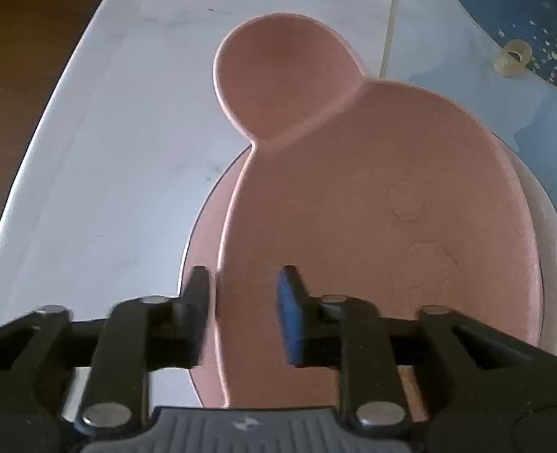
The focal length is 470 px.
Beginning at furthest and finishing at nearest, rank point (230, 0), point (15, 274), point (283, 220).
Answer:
point (230, 0), point (15, 274), point (283, 220)

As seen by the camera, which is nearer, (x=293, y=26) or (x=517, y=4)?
(x=293, y=26)

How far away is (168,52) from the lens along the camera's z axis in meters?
0.27

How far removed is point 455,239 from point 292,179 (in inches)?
3.08

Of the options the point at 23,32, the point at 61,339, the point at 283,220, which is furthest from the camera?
the point at 23,32

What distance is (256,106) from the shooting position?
6.72 inches

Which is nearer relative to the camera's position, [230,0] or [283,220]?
[283,220]

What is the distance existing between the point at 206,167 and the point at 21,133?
3.279 feet

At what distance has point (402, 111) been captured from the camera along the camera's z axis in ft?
0.60

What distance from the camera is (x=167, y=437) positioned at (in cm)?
5.9

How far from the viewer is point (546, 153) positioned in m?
0.28

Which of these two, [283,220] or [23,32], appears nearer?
[283,220]

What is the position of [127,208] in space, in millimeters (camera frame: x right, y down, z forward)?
(-81, -9, 242)

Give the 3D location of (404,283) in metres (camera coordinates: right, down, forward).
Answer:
(0.051, 0.024, 0.186)

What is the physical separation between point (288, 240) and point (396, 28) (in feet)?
0.66

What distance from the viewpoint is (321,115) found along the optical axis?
17.6 cm

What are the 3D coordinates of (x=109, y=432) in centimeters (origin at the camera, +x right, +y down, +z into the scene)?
(-2.3, 3.0, 5.8)

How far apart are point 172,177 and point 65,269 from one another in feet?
0.25

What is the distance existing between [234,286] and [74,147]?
0.15 metres

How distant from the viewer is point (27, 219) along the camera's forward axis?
0.769 ft

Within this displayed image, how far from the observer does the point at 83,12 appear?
3.694ft

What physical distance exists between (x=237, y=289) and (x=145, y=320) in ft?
0.20

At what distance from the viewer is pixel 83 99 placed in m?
0.26
